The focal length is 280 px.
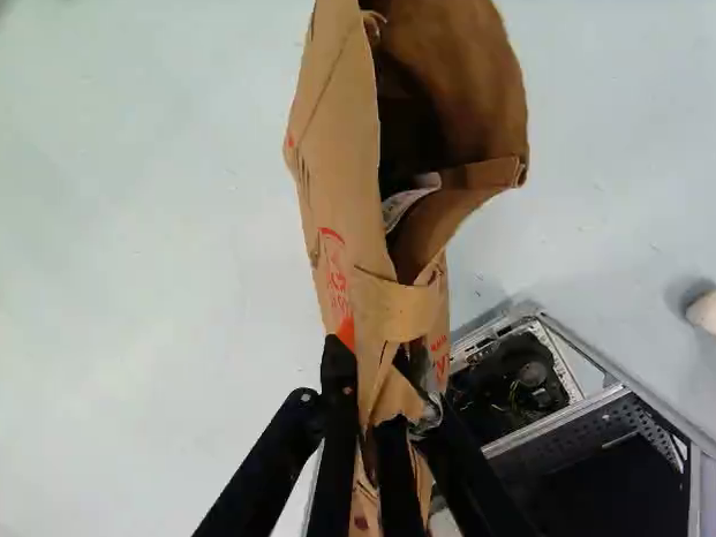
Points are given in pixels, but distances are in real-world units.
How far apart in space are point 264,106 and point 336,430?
60.0cm

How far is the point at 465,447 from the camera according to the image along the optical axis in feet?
0.320

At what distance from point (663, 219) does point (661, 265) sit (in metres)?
0.105

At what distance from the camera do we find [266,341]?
27.00 inches

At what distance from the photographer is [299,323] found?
2.191 ft

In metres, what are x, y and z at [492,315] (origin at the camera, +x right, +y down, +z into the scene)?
(0.321, 0.112, 0.642)

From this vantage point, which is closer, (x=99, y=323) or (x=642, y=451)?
(x=642, y=451)

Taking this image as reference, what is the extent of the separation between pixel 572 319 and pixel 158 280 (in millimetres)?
981

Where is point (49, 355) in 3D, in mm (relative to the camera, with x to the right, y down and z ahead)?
(-837, 236, 728)

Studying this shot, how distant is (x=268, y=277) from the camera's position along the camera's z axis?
639 mm

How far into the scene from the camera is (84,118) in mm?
564

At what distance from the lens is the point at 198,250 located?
0.629 m

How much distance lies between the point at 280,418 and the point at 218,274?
606 millimetres

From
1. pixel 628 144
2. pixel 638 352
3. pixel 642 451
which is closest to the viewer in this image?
pixel 642 451

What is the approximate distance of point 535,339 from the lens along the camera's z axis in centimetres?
53.8

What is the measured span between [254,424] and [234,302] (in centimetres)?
37.3

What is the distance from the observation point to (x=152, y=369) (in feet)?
2.373

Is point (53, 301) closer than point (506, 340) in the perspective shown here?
No

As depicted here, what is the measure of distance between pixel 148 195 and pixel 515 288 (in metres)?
0.835

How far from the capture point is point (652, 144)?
52.7 cm

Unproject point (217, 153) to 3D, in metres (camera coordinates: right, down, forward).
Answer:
(-0.283, -0.230, 0.572)

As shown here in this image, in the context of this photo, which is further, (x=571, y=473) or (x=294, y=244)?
(x=294, y=244)

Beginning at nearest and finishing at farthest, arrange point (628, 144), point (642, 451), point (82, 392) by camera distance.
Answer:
point (642, 451), point (628, 144), point (82, 392)
